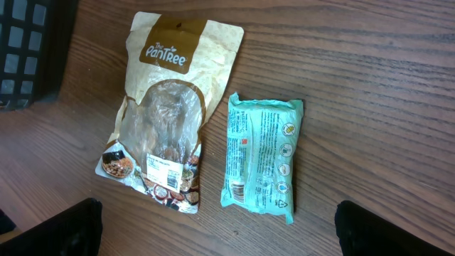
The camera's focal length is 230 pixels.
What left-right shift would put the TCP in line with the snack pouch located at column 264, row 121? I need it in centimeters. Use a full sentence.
The sideways correction needed to align the end effector with the snack pouch located at column 264, row 121 is 3.7 cm right.
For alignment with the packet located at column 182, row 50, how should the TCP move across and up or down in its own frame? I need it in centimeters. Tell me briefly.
Move 4.9 cm left and 4.3 cm up.
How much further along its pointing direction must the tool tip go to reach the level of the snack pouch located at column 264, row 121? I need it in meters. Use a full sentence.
The approach depth from the fingertips to the snack pouch located at column 264, row 121 is about 0.131 m.
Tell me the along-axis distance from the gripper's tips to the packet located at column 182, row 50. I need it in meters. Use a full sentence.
Along the tool axis, the packet located at column 182, row 50 sits beyond the tool tip by 0.194 m.
